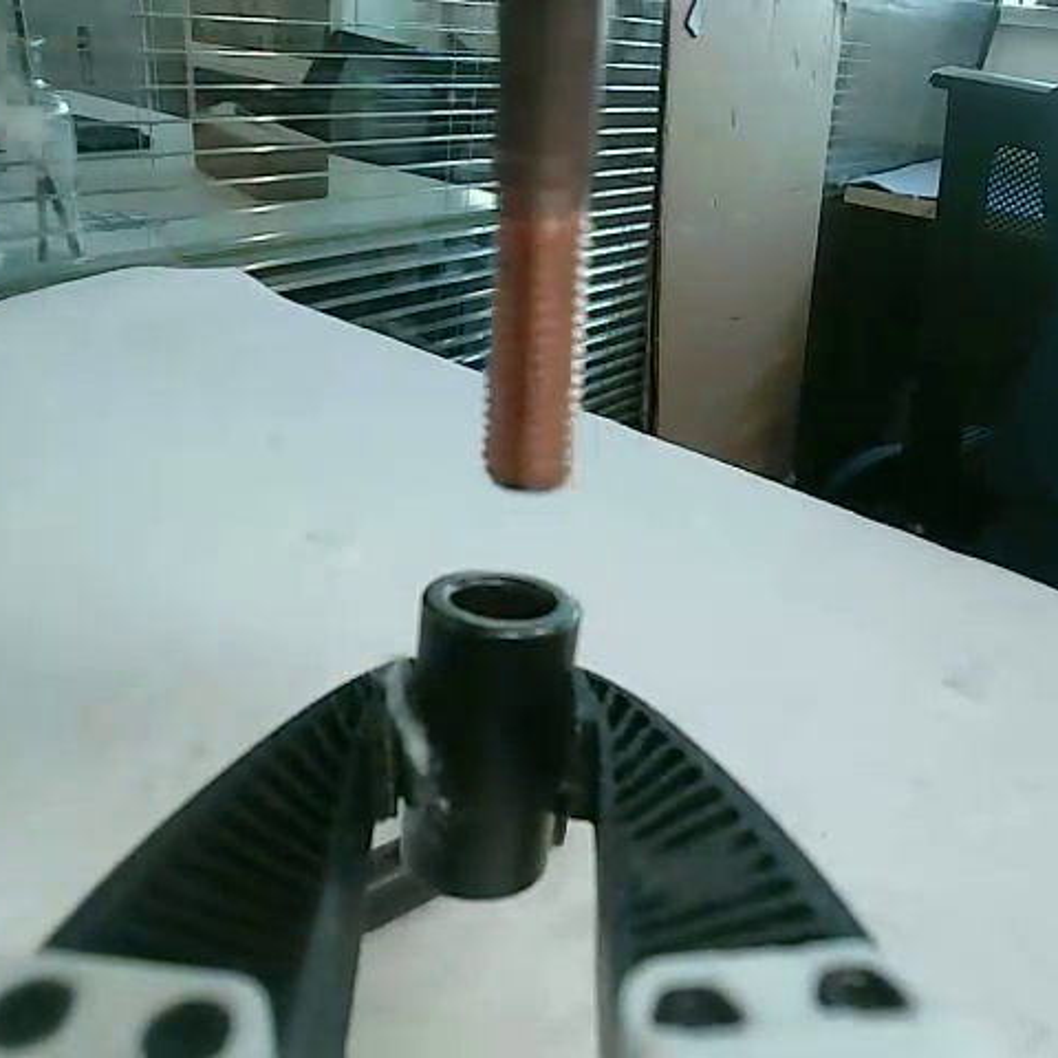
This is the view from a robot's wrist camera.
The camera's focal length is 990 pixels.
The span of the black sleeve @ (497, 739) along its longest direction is 4 centimeters.
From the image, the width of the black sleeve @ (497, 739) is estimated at 2 centimeters.
